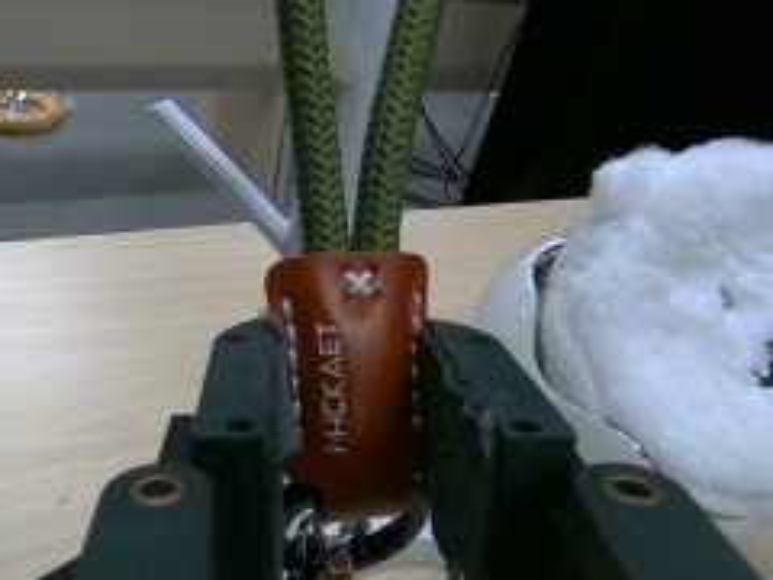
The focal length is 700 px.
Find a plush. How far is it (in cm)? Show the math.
Location: (719, 320)
Endpoints: (686, 152), (742, 525)
Size in the image = √((742 − 686)² + (525 − 152)²) = 377 px
Real size ≈ 12.5 cm
Depth = focal length × real size / size in the image = 700 × 12.5 / 377 = 23.2 cm
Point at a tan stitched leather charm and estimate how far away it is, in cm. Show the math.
Location: (346, 294)
Endpoints: (346, 252), (346, 517)
Size in the image = 517 − 252 = 265 px
Real size ≈ 3.3 cm
Depth = focal length × real size / size in the image = 700 × 3.3 / 265 = 8.7 cm
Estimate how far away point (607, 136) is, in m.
1.283
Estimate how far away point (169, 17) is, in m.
1.486
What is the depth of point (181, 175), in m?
2.040
